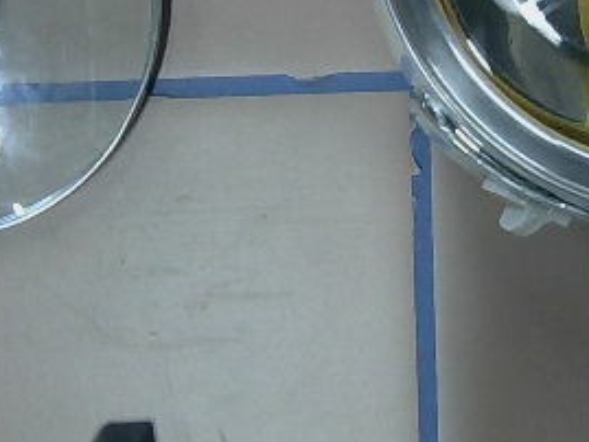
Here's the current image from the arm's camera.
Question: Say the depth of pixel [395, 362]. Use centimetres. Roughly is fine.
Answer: 51 cm

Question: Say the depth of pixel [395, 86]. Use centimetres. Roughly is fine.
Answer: 49 cm

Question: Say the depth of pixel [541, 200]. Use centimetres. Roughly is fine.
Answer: 36 cm

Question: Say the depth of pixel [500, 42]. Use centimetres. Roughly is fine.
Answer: 43 cm

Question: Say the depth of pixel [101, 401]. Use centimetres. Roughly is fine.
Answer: 53 cm

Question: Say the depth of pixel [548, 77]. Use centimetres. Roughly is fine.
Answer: 43 cm

